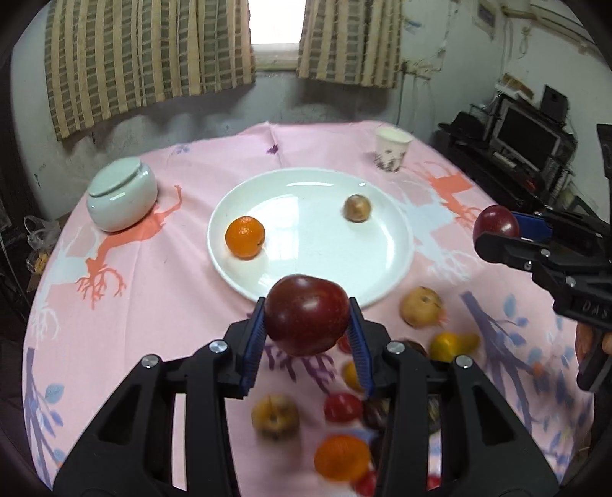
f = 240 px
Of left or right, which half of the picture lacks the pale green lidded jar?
right
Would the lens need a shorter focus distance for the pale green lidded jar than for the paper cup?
yes
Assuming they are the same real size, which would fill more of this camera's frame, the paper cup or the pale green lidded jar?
the pale green lidded jar
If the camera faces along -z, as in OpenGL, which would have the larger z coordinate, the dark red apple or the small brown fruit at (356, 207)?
the dark red apple
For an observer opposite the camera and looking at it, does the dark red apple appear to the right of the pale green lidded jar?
no
